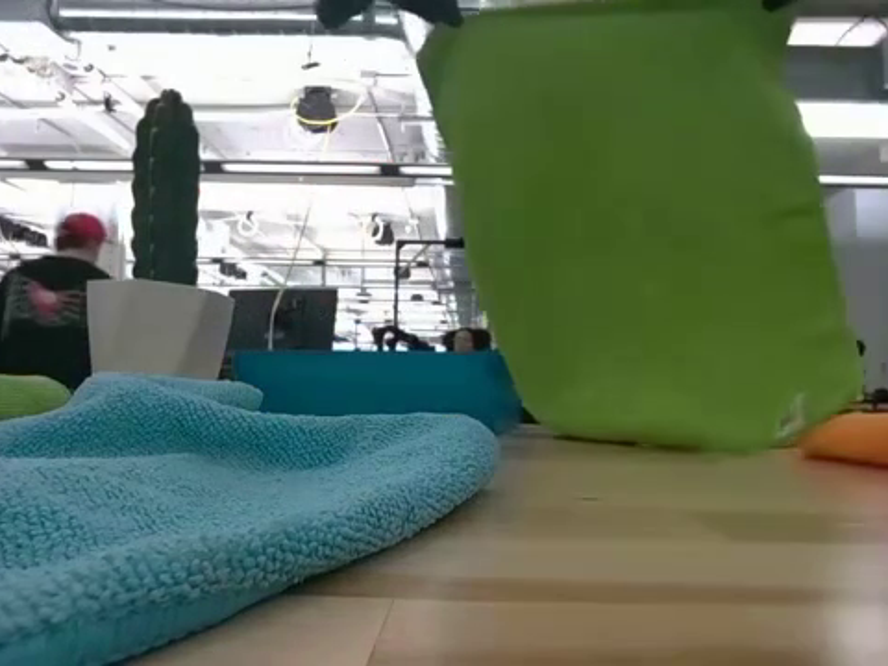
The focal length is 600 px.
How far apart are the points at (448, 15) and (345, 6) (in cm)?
11.6
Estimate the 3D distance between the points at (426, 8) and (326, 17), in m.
0.10
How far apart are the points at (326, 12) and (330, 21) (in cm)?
0.7
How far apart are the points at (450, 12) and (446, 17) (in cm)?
0.6
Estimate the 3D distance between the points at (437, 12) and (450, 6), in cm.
1.1
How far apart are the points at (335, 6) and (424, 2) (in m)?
0.08
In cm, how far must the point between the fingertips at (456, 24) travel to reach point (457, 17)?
0.6
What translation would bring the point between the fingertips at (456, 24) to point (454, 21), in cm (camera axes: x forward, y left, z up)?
-0.6, 0.1, 0.0
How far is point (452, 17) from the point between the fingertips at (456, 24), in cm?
0.8
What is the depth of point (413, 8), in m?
0.46
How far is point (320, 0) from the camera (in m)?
0.49
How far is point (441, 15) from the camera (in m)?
0.46
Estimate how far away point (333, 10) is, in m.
0.49
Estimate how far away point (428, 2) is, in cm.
45.1
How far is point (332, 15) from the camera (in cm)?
49.6
